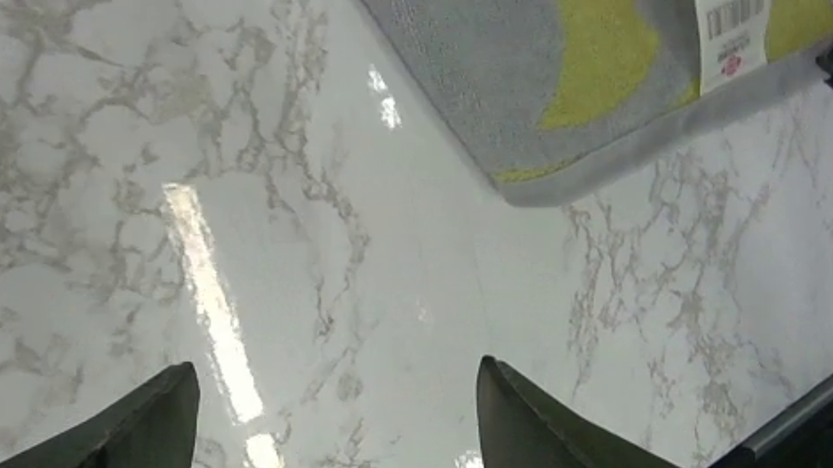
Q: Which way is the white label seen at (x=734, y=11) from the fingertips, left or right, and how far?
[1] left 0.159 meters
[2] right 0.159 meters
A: 2
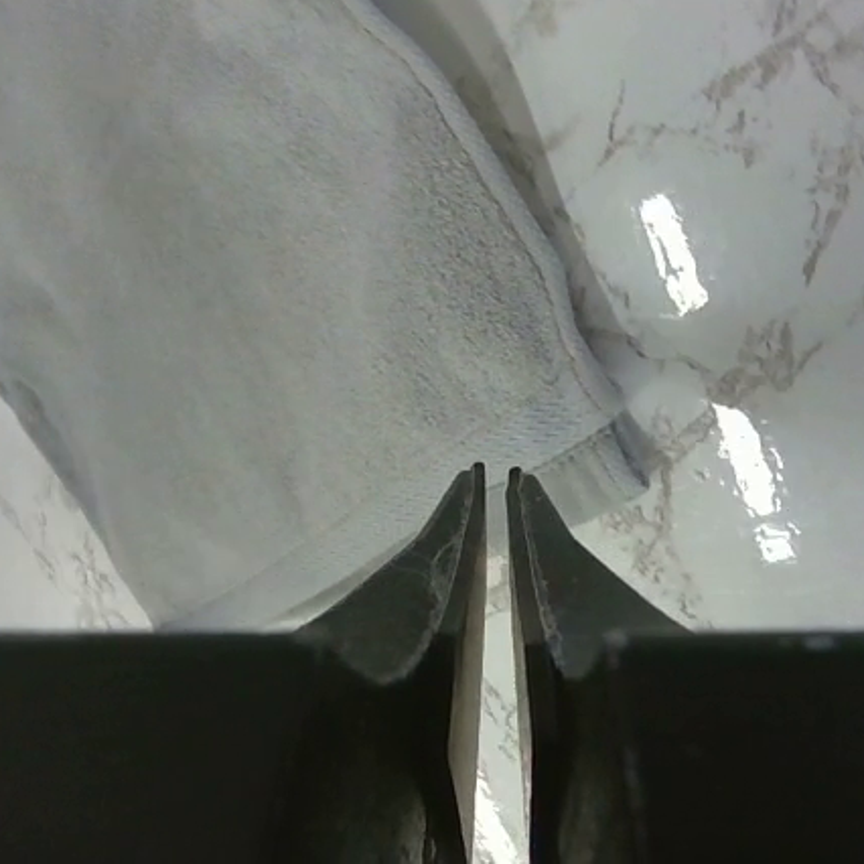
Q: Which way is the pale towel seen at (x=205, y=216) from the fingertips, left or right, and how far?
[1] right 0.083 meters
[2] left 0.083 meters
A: 2
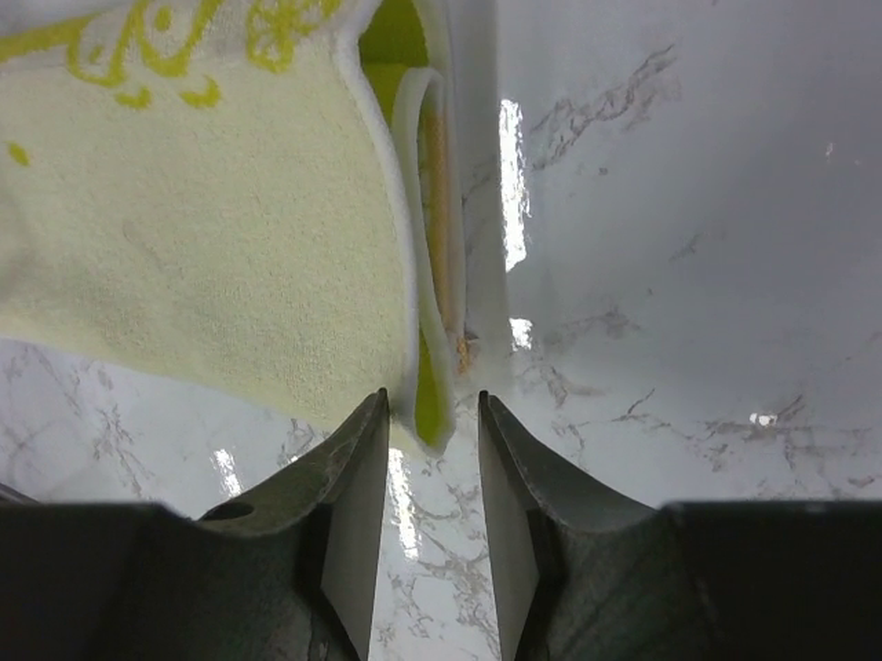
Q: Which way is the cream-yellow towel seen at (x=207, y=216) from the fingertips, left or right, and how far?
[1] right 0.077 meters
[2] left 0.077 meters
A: 2
